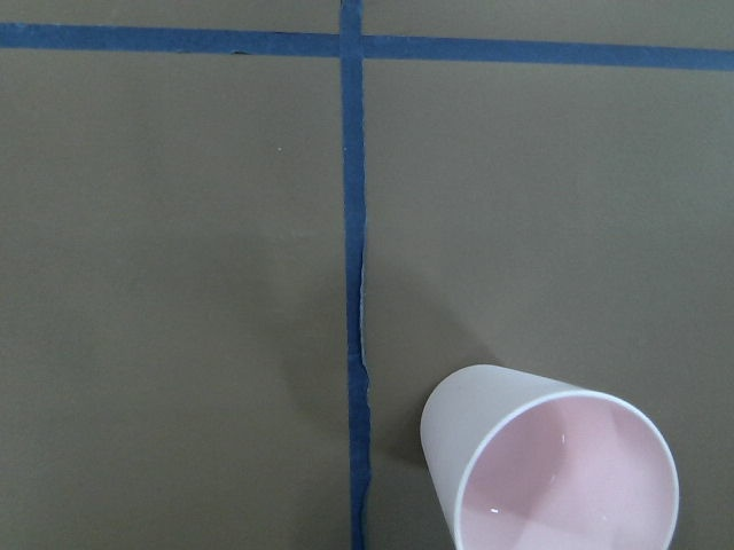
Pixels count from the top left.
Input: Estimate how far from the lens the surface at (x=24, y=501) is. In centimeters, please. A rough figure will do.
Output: 22 cm
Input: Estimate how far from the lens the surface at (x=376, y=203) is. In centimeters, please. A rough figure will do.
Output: 24 cm
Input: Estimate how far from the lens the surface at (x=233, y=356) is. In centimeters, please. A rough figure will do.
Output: 23 cm
